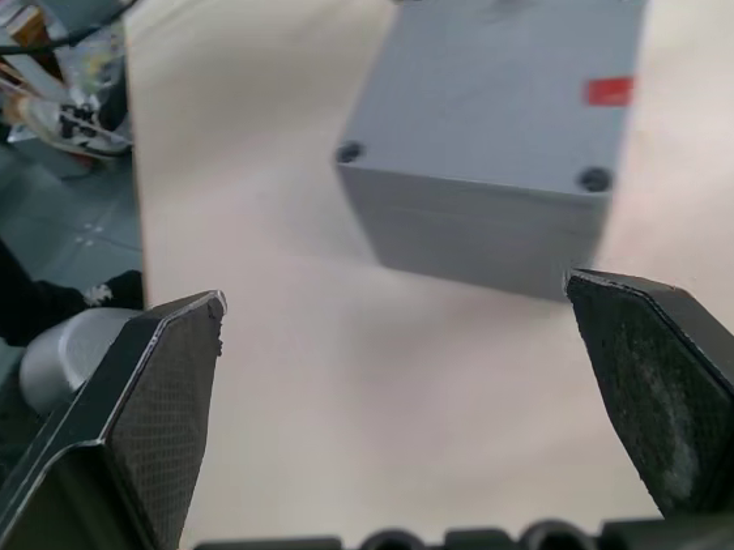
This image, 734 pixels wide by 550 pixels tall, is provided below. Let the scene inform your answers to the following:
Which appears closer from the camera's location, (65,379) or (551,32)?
(551,32)

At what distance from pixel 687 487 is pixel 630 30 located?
4.55 inches

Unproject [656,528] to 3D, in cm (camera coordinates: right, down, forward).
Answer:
(2.8, 2.4, 4.9)

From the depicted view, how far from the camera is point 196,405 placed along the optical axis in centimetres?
8.5

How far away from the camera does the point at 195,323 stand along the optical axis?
8.9 cm

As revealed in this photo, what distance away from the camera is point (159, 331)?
0.247 feet

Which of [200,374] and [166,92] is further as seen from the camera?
[166,92]

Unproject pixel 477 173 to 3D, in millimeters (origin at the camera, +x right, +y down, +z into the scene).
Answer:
(26, -24, 123)

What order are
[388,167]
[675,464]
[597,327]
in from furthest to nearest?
1. [388,167]
2. [597,327]
3. [675,464]

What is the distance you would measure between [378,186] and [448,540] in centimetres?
9.7

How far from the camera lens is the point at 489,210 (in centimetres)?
13.1

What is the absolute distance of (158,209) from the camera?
23.1 cm

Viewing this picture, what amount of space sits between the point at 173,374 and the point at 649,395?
0.070 meters

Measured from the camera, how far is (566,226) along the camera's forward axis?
126 mm

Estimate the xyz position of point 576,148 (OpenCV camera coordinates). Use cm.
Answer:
(4.9, -3.0, 12.0)

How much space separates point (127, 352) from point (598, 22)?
0.140m

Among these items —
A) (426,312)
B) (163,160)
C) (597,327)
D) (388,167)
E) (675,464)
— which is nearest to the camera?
(675,464)

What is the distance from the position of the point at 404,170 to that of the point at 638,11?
7.7 centimetres

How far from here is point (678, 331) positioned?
6.9 centimetres

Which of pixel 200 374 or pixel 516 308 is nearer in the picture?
pixel 200 374

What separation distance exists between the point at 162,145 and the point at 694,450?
250 millimetres

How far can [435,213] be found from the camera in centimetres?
14.1

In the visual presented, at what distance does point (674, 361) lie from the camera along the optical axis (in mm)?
69
